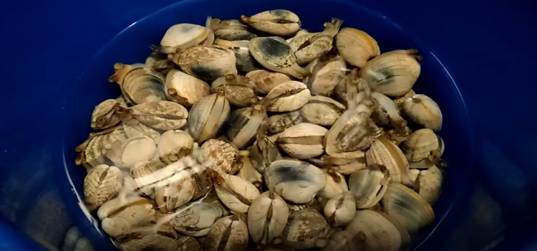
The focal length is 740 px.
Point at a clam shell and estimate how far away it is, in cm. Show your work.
Pixel: (392, 72)
Edges: (364, 79), (419, 64)
Apparent span = √((419 − 364)² + (79 − 64)²) = 57 px
Actual span ≈ 3.8 cm
Distance = focal length × actual span ÷ apparent span = 740 × 3.8 ÷ 57 = 49.3 cm
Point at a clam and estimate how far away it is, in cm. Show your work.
Pixel: (157, 115)
Edges: (116, 108), (187, 117)
Apparent span = √((187 − 116)² + (117 − 108)²) = 72 px
Actual span ≈ 4.6 cm
Distance = focal length × actual span ÷ apparent span = 740 × 4.6 ÷ 72 = 47.3 cm
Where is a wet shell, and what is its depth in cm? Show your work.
Pixel: (207, 62)
Edges: (172, 59), (235, 63)
Apparent span = √((235 − 172)² + (63 − 59)²) = 63 px
Actual span ≈ 4.1 cm
Distance = focal length × actual span ÷ apparent span = 740 × 4.1 ÷ 63 = 48.2 cm
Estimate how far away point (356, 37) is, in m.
0.51
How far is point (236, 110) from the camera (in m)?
0.48
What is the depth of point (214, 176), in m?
0.46
